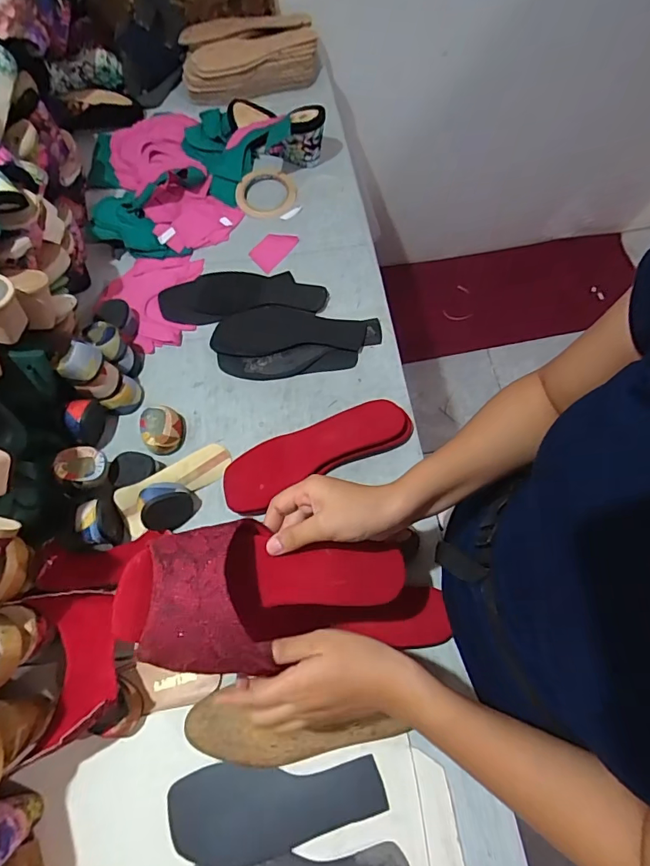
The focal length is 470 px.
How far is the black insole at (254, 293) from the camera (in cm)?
71.3
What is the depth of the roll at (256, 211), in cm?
80.0
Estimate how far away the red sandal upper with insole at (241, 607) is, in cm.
37.1
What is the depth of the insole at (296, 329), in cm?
68.2
